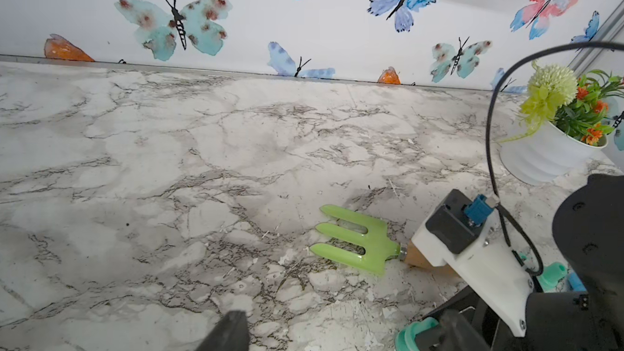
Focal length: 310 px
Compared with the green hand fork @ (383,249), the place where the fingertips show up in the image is lower.
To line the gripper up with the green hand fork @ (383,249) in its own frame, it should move 5.3 centimeters to the right and 18.5 centimeters down.
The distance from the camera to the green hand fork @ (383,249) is 37.5 centimeters.
